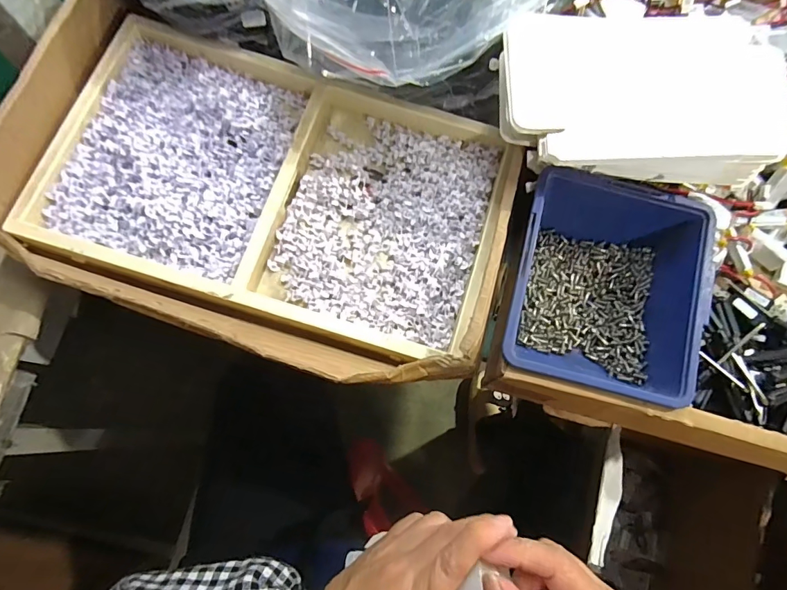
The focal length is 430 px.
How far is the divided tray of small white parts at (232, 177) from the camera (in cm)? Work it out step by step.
Endpoints: (60, 125), (500, 270)
Real size ≈ 33.9 cm
Size in the image = √((500 - 60)² + (270 - 125)²) = 463 px
Distance from the camera = focal length × real size / size in the image = 430 × 33.9 / 463 = 31.5 cm
